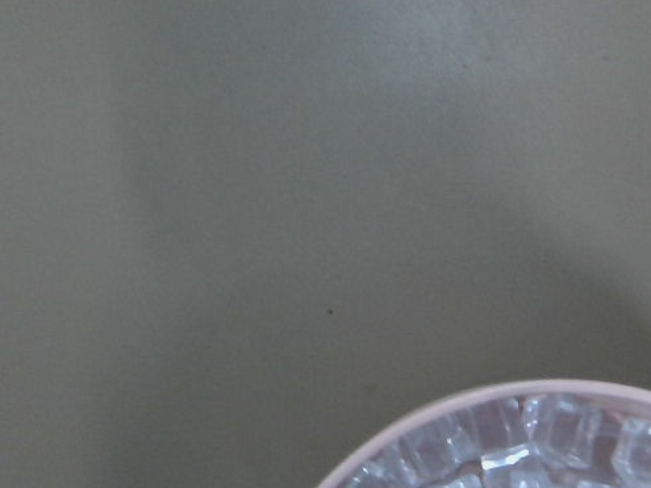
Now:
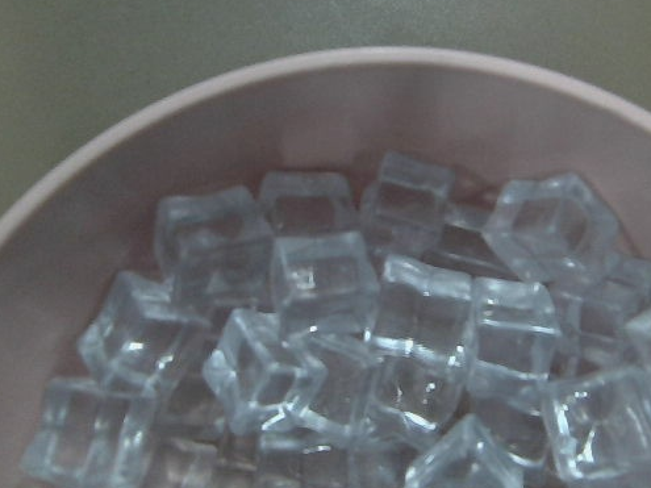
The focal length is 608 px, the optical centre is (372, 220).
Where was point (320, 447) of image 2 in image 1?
out of view
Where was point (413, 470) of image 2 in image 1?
out of view
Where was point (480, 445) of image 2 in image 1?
out of view
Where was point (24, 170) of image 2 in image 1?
[244, 353]
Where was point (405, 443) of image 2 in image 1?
out of view
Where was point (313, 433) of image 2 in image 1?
out of view
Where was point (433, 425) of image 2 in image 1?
out of view
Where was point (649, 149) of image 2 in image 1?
out of view
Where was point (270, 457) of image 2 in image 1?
out of view
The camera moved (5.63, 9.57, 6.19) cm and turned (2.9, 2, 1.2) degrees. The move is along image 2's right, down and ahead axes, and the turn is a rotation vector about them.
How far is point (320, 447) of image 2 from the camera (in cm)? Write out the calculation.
Same point in image 1: out of view, so can't triangulate
Depth by eye ≈ 16.4 cm
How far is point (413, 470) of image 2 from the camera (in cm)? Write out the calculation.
Same point in image 1: out of view, so can't triangulate
Depth by eye ≈ 16.0 cm
